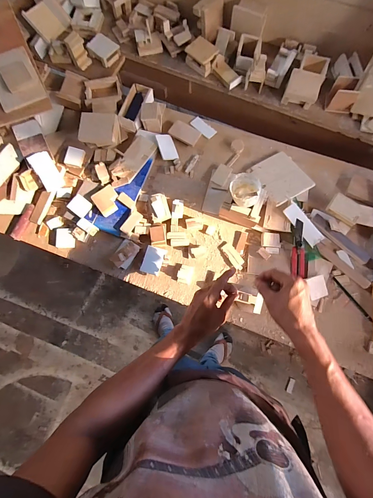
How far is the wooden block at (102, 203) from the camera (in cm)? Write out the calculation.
Endpoints: (99, 190), (114, 212)
Actual size ≈ 7.4 cm
Size in pixels = √((114 - 99)² + (212 - 190)²) = 27 px
Focal length ≈ 250 px
Depth = focal length × actual size / size in pixels = 250 × 7.4 / 27 = 68.5 cm
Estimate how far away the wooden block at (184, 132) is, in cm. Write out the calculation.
Endpoints: (171, 125), (198, 140)
Actual size ≈ 9.0 cm
Size in pixels = √((198 - 171)² + (140 - 125)²) = 31 px
Depth = focal length × actual size / size in pixels = 250 × 9.0 / 31 = 72.6 cm
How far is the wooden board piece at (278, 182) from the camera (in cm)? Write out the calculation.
Endpoints: (268, 157), (296, 196)
Actual size ≈ 13.1 cm
Size in pixels = √((296 - 268)² + (196 - 157)²) = 48 px
Depth = focal length × actual size / size in pixels = 250 × 13.1 / 48 = 68.2 cm
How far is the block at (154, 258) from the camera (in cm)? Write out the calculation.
Endpoints: (157, 247), (148, 274)
Actual size ≈ 7.4 cm
Size in pixels = √((157 - 148)² + (274 - 247)²) = 28 px
Depth = focal length × actual size / size in pixels = 250 × 7.4 / 28 = 66.1 cm
